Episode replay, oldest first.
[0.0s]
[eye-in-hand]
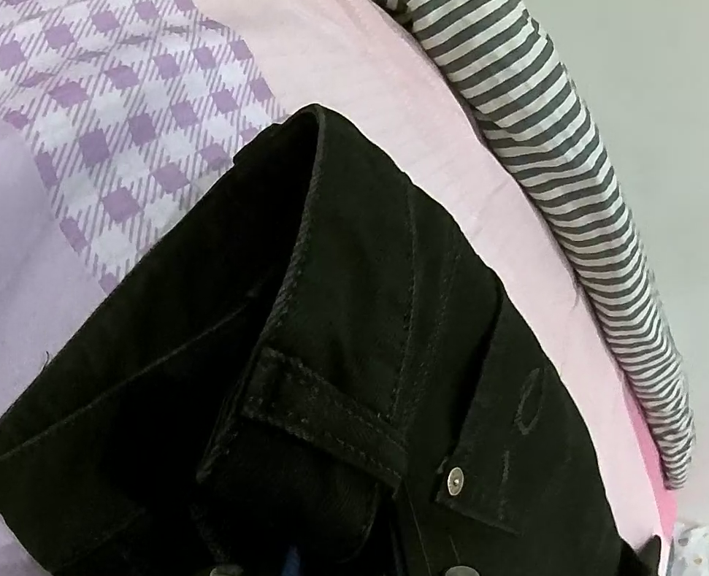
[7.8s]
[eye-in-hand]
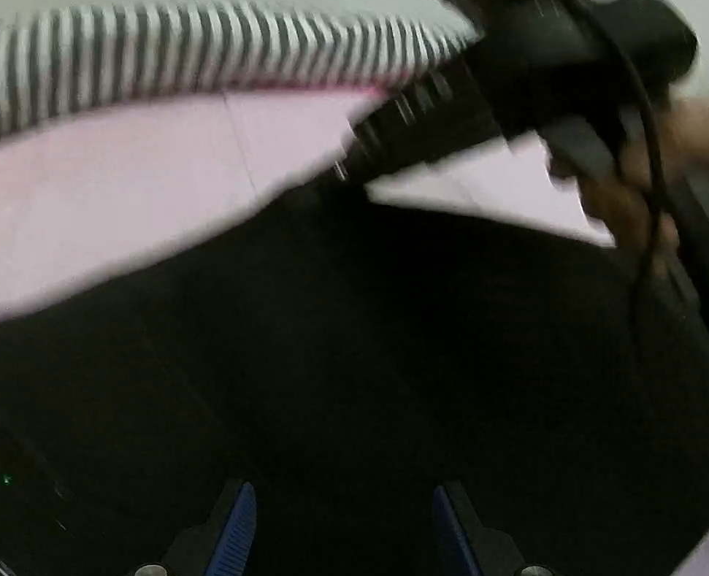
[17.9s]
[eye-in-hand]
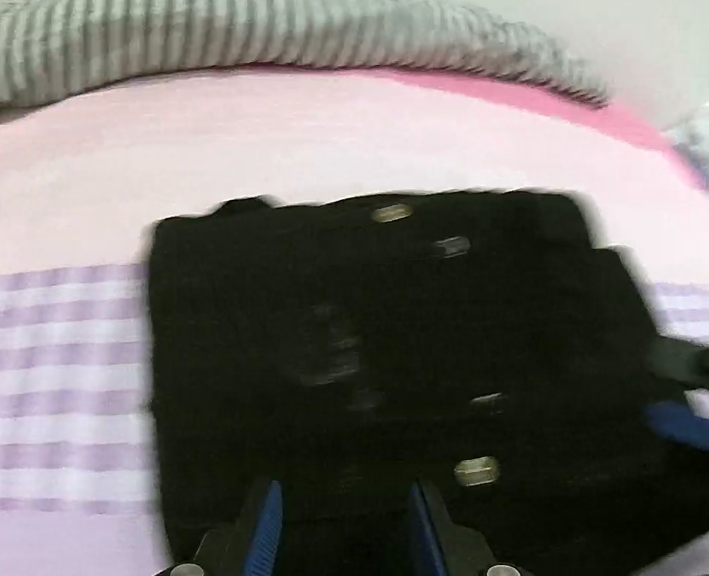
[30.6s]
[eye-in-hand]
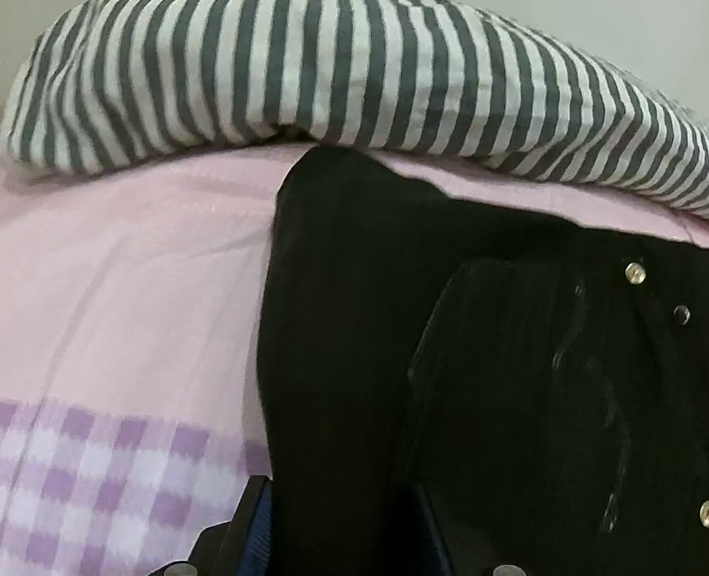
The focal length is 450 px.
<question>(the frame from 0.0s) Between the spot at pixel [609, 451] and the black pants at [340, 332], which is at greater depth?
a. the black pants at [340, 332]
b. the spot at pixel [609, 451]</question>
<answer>b. the spot at pixel [609, 451]</answer>
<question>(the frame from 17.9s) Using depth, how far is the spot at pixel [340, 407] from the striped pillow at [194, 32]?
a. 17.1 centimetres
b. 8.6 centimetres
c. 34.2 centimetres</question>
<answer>c. 34.2 centimetres</answer>
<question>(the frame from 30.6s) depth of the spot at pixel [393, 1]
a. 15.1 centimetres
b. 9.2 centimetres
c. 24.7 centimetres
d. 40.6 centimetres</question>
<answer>c. 24.7 centimetres</answer>
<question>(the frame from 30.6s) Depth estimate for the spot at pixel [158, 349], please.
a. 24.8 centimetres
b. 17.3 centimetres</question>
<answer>b. 17.3 centimetres</answer>
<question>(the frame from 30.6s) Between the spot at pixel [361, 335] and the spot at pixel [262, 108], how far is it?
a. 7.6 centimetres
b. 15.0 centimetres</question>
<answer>b. 15.0 centimetres</answer>
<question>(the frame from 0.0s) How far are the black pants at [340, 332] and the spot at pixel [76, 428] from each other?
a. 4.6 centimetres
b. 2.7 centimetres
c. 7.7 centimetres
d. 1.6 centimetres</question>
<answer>c. 7.7 centimetres</answer>
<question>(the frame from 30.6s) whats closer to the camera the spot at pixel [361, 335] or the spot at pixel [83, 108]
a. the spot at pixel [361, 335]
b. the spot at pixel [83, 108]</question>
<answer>a. the spot at pixel [361, 335]</answer>
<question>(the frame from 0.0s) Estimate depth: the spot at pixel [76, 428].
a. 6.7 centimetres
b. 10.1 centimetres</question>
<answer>b. 10.1 centimetres</answer>
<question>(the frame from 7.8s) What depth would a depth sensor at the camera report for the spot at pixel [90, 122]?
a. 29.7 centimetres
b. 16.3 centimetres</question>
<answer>a. 29.7 centimetres</answer>
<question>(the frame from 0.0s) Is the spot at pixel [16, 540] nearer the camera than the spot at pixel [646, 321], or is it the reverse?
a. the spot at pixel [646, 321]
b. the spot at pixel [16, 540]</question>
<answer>b. the spot at pixel [16, 540]</answer>
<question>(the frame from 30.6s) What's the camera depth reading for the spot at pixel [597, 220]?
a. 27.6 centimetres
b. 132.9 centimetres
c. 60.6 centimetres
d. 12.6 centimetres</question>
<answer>a. 27.6 centimetres</answer>
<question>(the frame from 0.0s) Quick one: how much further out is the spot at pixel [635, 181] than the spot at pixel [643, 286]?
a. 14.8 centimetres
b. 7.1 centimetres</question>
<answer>b. 7.1 centimetres</answer>
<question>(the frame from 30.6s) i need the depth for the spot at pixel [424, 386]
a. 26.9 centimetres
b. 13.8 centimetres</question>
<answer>b. 13.8 centimetres</answer>
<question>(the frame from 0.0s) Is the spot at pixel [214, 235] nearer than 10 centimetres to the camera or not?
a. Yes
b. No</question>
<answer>b. No</answer>
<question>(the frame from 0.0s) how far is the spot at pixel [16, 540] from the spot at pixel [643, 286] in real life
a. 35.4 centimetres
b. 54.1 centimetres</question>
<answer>b. 54.1 centimetres</answer>
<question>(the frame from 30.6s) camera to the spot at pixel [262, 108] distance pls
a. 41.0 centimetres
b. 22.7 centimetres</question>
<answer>b. 22.7 centimetres</answer>
